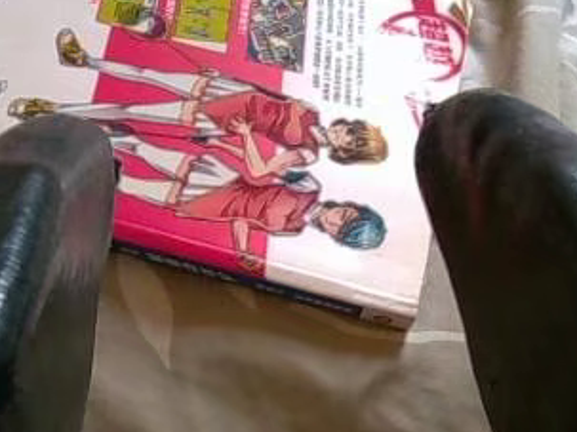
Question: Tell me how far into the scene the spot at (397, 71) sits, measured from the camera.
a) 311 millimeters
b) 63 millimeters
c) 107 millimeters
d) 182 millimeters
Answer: a) 311 millimeters

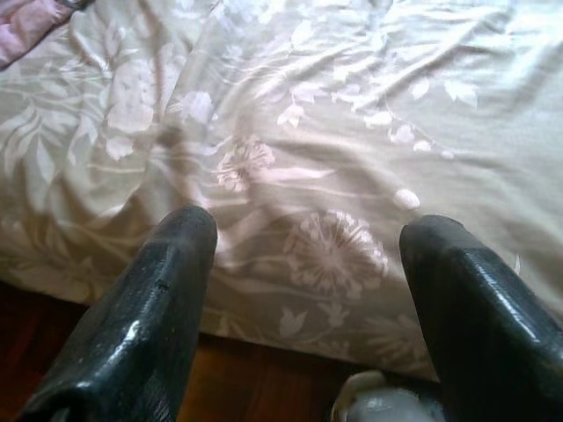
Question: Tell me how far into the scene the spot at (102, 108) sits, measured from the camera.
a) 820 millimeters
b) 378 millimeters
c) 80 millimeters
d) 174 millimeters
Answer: b) 378 millimeters

